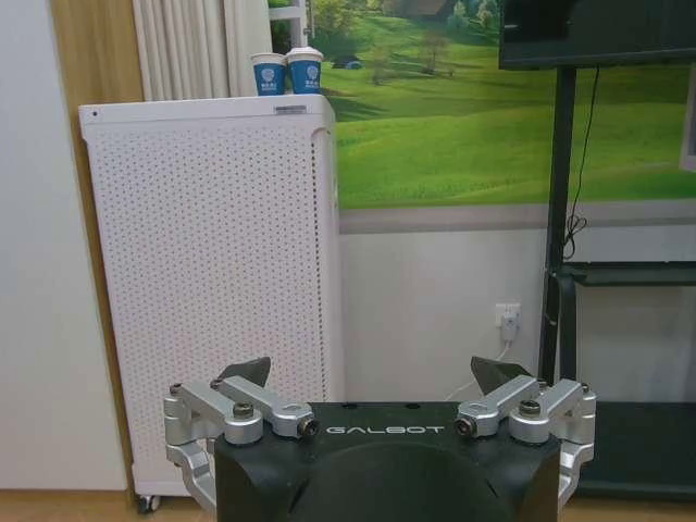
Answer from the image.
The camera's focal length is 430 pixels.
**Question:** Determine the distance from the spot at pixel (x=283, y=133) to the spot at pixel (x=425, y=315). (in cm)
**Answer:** around 84.7 cm

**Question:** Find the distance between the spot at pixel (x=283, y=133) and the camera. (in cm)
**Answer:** around 93.3 cm

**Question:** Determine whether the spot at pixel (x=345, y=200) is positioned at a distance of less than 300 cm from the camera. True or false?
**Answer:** true

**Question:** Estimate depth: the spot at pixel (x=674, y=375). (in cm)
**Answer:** around 149.7 cm

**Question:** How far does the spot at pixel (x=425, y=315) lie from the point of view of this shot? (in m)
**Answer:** around 1.511 m

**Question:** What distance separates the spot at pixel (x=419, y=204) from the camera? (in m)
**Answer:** around 1.429 m

